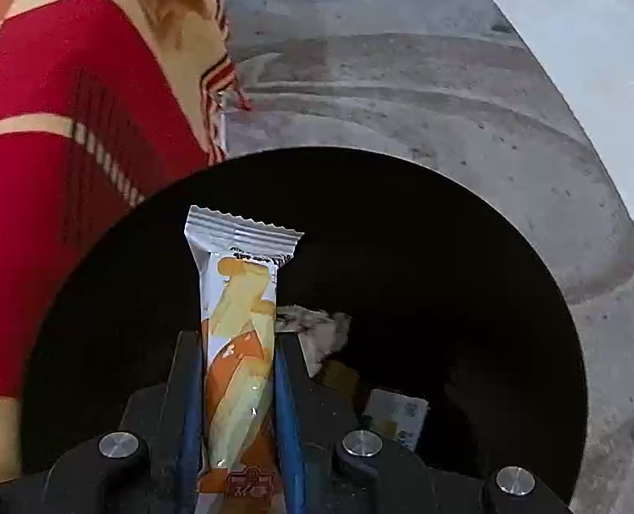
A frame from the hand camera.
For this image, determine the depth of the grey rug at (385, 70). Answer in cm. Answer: 91.5cm.
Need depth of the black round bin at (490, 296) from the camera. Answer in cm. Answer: 19.8cm.
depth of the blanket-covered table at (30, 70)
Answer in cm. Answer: 23.6cm.
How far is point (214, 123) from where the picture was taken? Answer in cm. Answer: 51.4cm.
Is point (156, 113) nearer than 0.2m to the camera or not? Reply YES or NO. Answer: NO.
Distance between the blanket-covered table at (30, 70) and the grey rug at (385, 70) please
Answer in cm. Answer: 78.4cm.
